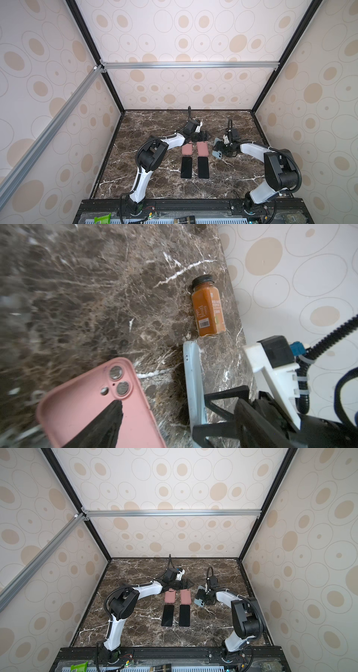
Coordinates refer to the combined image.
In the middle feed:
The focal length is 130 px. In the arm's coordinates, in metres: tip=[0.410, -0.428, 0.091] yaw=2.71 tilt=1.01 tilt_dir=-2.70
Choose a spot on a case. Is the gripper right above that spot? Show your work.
Case: pixel (193, 385)
Spot straight below the gripper: (131, 395)
Gap right in the image ≈ 0.067 m
Gap up in the image ≈ 0.008 m
Image right, in the arm's axes = (cos(yaw), sin(yaw)) = (cos(2.71), sin(2.71)) = (-0.908, 0.418)
Image up, in the arm's axes = (-sin(yaw), cos(yaw)) = (-0.418, -0.908)
Move = gap right × image right + gap up × image up = 0.067 × (-0.908, 0.418) + 0.008 × (-0.418, -0.908) = (-0.064, 0.021) m
Target = tip + move = (0.410, -0.428) + (-0.064, 0.021) = (0.346, -0.407) m
Length of the move = √((-0.064)² + 0.021²) = 0.067 m
Lined up (within 0.02 m)? 0.067 ≥ 0.02, so no
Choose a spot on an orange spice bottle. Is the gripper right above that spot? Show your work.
Orange spice bottle: pixel (208, 305)
Spot straight below the gripper: (131, 395)
Gap right in the image ≈ 0.115 m
Gap up in the image ≈ 0.130 m
Image right, in the arm's axes = (cos(yaw), sin(yaw)) = (cos(2.71), sin(2.71)) = (-0.908, 0.418)
Image up, in the arm's axes = (-sin(yaw), cos(yaw)) = (-0.418, -0.908)
Move = gap right × image right + gap up × image up = 0.115 × (-0.908, 0.418) + 0.130 × (-0.418, -0.908) = (-0.159, -0.070) m
Target = tip + move = (0.410, -0.428) + (-0.159, -0.070) = (0.251, -0.498) m
Length of the move = √((-0.159)² + (-0.070)²) = 0.174 m
Lined up (within 0.02 m)? 0.174 ≥ 0.02, so no
